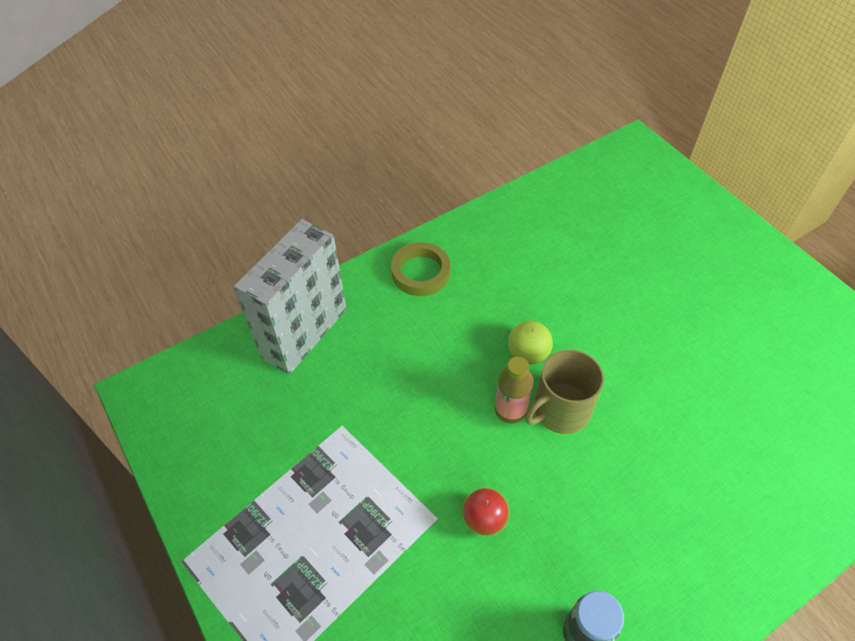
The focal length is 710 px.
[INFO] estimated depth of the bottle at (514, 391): 1031 mm
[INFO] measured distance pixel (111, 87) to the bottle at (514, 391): 2457 mm
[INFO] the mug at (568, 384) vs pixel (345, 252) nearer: The mug at (568, 384)
